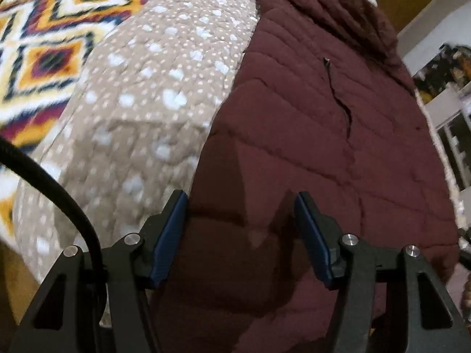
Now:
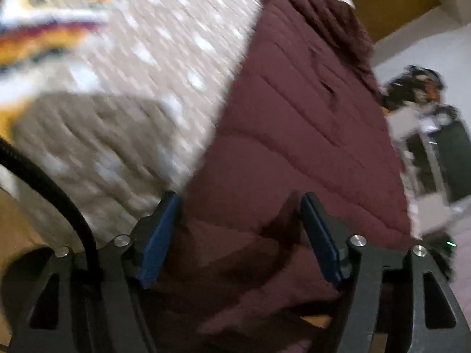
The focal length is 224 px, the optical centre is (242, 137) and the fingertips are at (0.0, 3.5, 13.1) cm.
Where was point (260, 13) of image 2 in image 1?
[255, 29]
